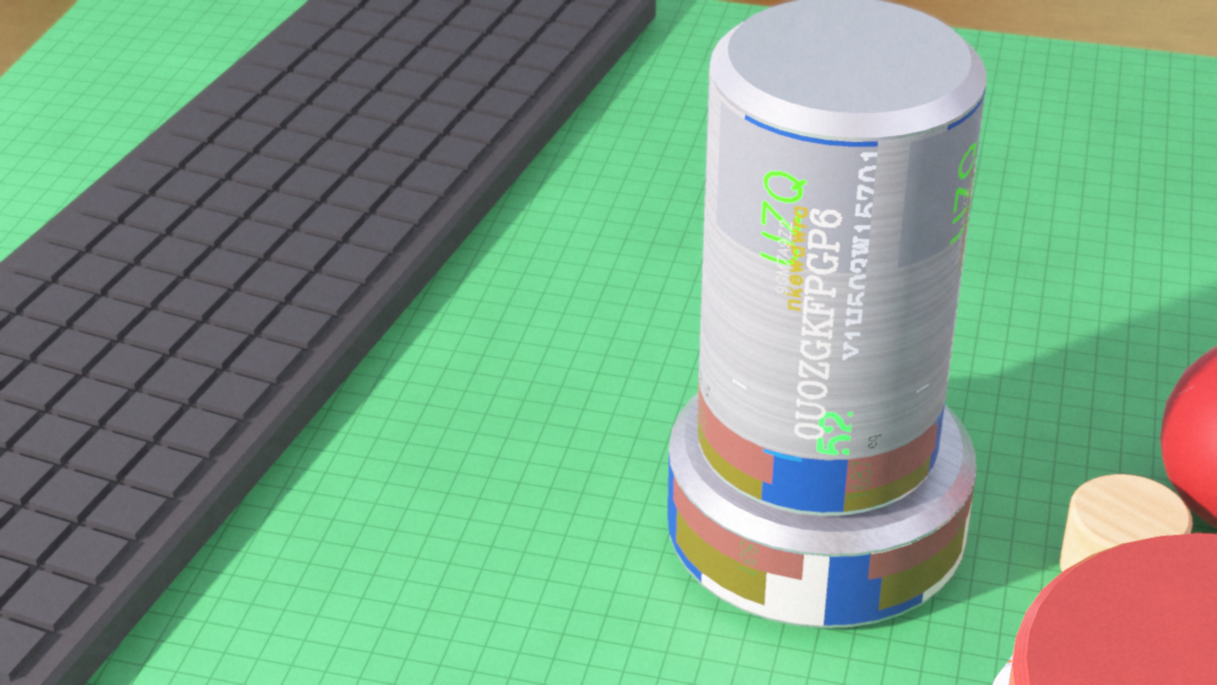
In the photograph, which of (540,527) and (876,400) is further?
(540,527)

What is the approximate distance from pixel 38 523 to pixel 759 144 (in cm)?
23.2

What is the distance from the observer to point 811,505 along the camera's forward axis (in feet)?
1.689

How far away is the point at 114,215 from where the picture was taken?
67.2 cm

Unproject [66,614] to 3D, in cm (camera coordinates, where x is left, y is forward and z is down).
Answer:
(14.3, 52.0, 7.1)

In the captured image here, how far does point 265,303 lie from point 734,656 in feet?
0.656

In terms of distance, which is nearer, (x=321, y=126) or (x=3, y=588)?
(x=3, y=588)

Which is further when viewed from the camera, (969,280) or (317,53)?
(317,53)

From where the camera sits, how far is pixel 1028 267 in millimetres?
677

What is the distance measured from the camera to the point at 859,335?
0.482 metres

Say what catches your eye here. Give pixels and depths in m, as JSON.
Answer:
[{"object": "keyboard", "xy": [249, 284], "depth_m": 0.639}]

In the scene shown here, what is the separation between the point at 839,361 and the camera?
0.486 meters

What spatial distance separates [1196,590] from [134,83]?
0.550m

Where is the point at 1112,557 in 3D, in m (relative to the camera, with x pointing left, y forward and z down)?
(-0.087, 0.340, 0.037)

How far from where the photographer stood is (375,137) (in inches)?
28.10

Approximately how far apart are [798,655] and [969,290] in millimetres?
184

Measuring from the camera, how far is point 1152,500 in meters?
0.546

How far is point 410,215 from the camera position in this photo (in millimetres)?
672
